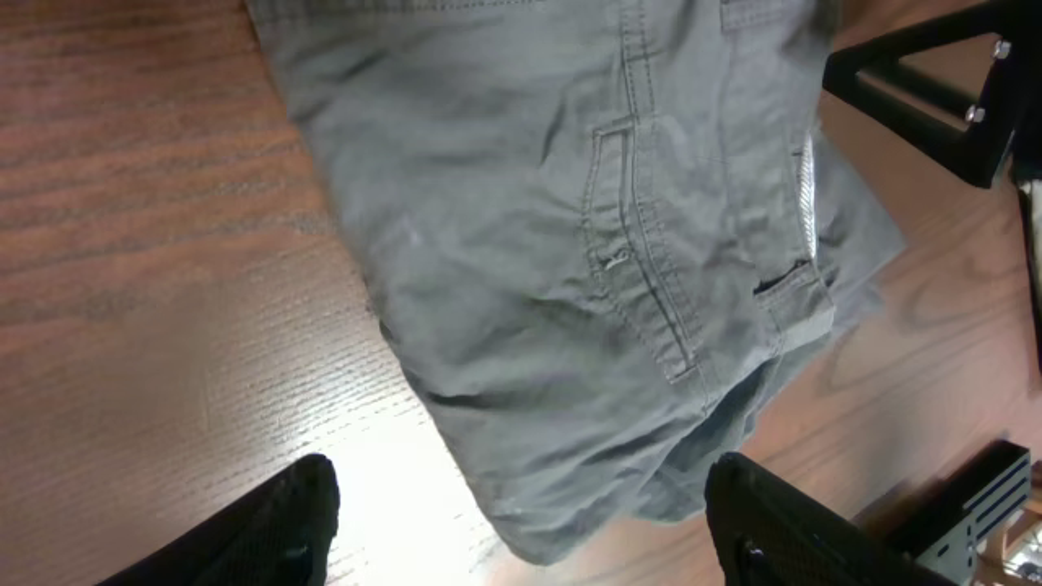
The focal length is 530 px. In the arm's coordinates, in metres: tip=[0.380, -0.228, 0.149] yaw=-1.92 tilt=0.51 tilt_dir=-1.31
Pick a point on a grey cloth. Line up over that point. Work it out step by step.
Grey cloth: pixel (556, 139)
Spot straight below the gripper: (377, 316)
Error right in the image ≈ 0.080 m
Error up in the image ≈ 0.078 m
Image right, in the arm's axes = (cos(yaw), sin(yaw)) = (cos(-1.92), sin(-1.92)) = (-0.342, -0.940)
Image up, in the arm's axes = (-sin(yaw), cos(yaw)) = (0.940, -0.342)
Move = error right × image right + error up × image up = 0.080 × (-0.342, -0.940) + 0.078 × (0.940, -0.342) = (0.046, -0.102) m
Goal = tip + move = (0.380, -0.228) + (0.046, -0.102) = (0.426, -0.330) m
Distance to move = √(0.046² + (-0.102)²) = 0.112 m
Lined up already (within 0.02 m)? 0.112 ≥ 0.02, so no
